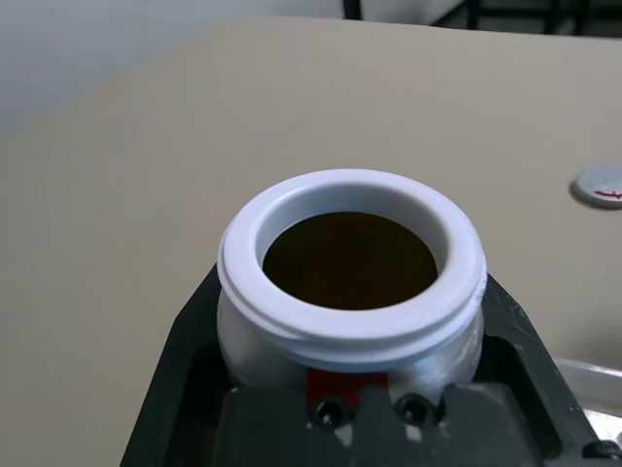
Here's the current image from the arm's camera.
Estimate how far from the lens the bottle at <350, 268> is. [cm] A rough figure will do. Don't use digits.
Ten centimetres.
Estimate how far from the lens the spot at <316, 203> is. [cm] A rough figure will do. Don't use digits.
Nine centimetres.
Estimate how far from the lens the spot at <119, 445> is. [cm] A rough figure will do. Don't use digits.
Twenty-seven centimetres.
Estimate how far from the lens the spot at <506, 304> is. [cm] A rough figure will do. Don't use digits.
Eight centimetres.
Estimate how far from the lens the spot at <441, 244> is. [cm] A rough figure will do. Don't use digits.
Eight centimetres.
